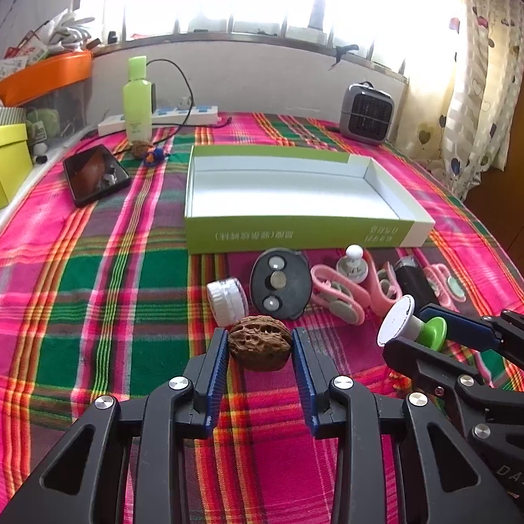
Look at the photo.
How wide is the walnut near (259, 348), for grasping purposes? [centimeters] Roughly 2.8 cm
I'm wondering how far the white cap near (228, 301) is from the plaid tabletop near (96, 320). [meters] Roughly 0.096 m
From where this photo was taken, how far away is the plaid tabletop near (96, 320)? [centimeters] Roughly 14.4 cm
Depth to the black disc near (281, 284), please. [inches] Roughly 6.0 in
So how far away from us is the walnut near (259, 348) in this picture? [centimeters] Roughly 10.5 cm
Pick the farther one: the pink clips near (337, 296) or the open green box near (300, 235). The open green box
